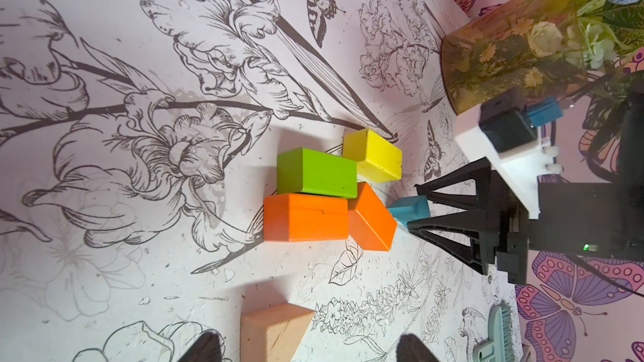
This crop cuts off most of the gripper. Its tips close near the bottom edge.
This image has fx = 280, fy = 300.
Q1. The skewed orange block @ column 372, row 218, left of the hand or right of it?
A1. The answer is right.

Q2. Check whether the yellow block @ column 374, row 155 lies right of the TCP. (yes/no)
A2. yes

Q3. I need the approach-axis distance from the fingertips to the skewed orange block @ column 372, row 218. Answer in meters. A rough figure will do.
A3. I'd say 0.15m.

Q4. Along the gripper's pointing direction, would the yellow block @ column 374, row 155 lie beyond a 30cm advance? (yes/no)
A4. no

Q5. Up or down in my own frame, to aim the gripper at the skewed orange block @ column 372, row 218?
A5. You'd move down.

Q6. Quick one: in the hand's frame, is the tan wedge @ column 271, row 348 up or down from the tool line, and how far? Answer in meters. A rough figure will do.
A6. Move the gripper 0.06m down.

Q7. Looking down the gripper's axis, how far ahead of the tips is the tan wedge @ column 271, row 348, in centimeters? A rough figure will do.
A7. 5cm forward.

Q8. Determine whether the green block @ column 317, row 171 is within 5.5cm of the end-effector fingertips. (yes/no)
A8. no

